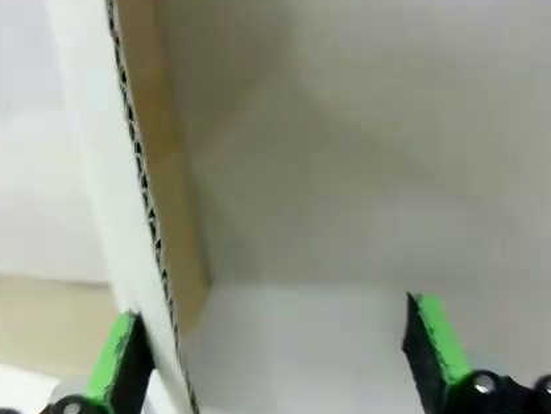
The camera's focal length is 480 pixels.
> From the camera's viewpoint, is pixel 419,104 closer in than pixel 197,236?
yes
> Straight-line distance, pixel 419,104 to pixel 235,7? Round it. Spell it out.
twelve centimetres
> How far off is pixel 479,156 from whoever took this picture? Round it. Spell it out.
twenty-five centimetres
> quick q: pixel 235,7 under 38 centimetres from the cam?
yes
> the depth at pixel 3,24? Round it. Spell it out.
twenty-eight centimetres
> Judge whether pixel 447,277 lies more than 16 centimetres away from the camera.
yes
> Measure how far pixel 3,24 and pixel 197,236 are from each other. Round it. Spell it out.
twenty centimetres
> What's the distance from my viewpoint to pixel 516,219? Round it. Spell it out.
twenty-six centimetres
